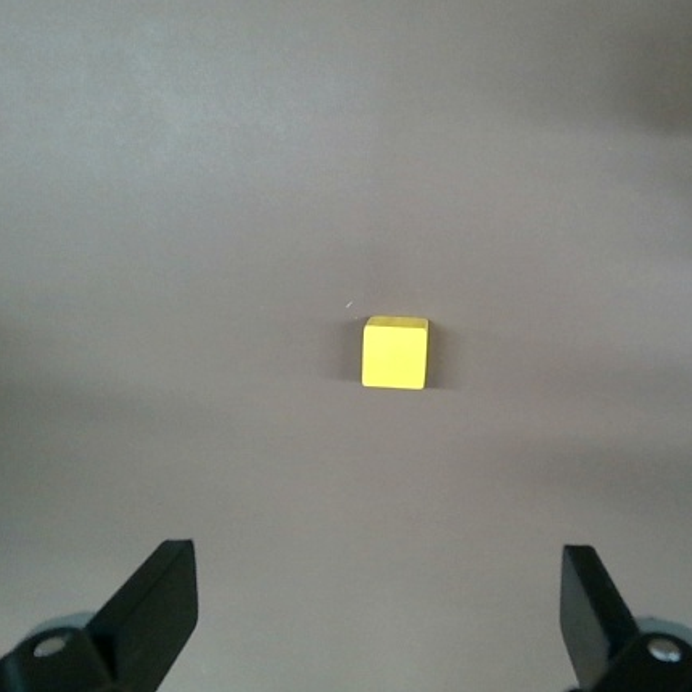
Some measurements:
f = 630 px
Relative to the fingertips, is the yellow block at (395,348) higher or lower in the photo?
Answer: higher
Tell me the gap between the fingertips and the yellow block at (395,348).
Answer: 32.6 centimeters
